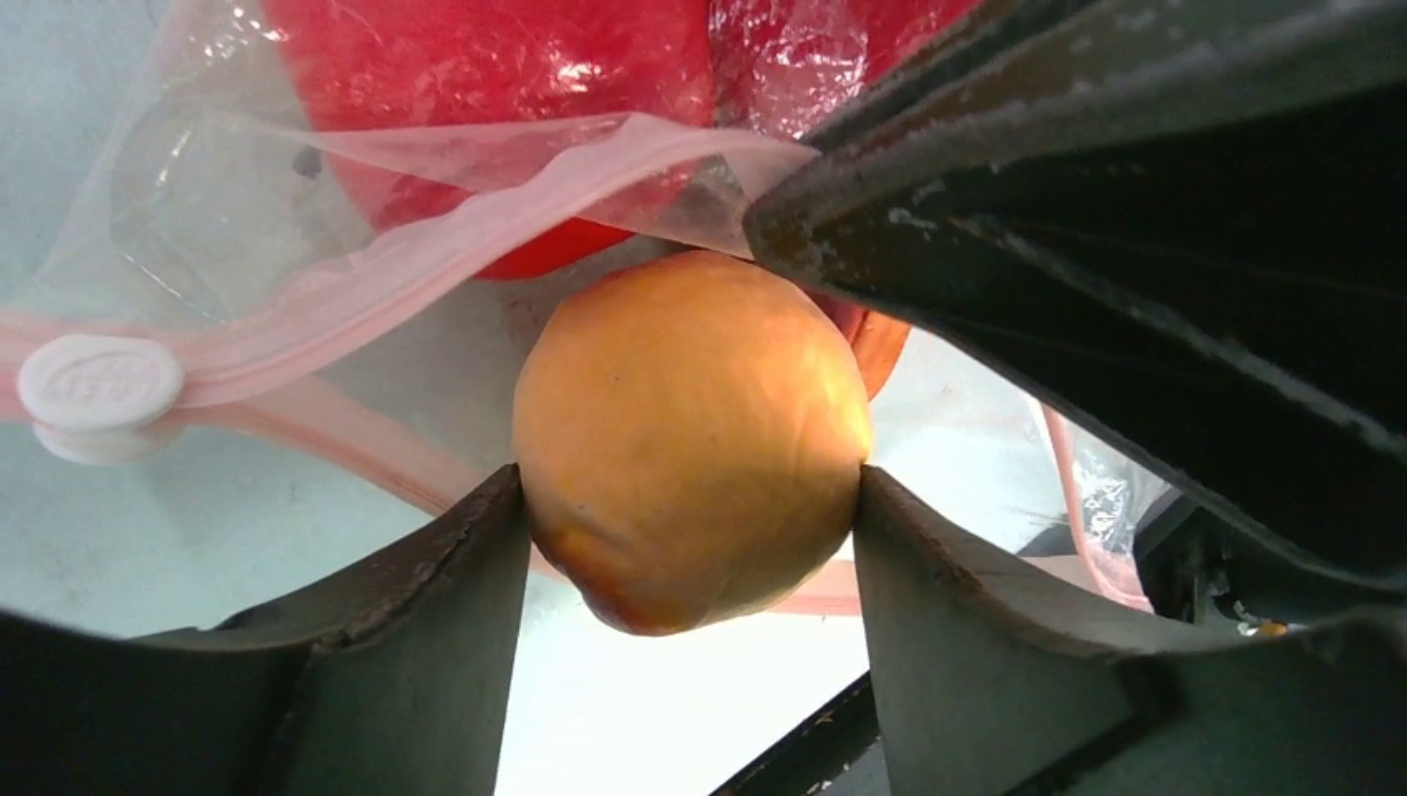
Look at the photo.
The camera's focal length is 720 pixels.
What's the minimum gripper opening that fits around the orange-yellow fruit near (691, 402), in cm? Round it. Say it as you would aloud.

Six centimetres

